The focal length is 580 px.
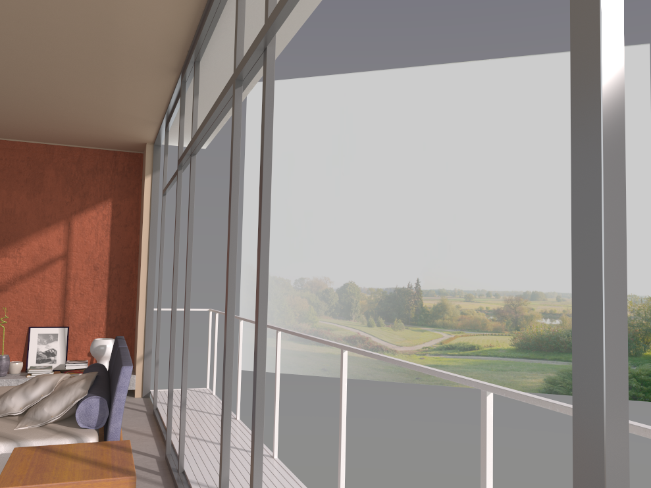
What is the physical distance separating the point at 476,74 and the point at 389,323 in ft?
34.1

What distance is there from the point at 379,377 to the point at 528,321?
6.11 metres

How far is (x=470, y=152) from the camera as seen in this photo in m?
22.8

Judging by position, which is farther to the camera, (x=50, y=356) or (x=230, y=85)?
(x=50, y=356)

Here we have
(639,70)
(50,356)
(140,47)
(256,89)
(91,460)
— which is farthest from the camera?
(256,89)

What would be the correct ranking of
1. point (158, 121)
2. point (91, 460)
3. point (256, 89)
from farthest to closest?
point (256, 89) → point (158, 121) → point (91, 460)

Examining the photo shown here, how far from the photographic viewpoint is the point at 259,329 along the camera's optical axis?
2.27m

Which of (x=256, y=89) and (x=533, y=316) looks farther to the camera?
(x=256, y=89)

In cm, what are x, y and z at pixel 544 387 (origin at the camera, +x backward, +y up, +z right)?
(-2129, -523, 798)

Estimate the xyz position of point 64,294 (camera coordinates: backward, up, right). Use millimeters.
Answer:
(-7425, -650, -3332)

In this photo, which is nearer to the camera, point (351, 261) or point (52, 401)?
point (52, 401)

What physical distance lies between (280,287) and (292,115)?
24.5 ft

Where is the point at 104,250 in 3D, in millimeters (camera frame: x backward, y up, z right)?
(-7628, -82, -2887)

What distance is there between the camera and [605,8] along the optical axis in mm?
693

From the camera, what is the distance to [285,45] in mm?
4242

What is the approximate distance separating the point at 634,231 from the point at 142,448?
20.2 m

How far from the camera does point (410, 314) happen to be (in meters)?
23.0

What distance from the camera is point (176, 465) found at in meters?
4.33

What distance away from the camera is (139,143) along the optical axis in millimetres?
7380

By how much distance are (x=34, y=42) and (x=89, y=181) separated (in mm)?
3516

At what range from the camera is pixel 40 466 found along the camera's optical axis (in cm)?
267

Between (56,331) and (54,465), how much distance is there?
5132mm

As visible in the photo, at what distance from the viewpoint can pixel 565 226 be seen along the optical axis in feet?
70.4
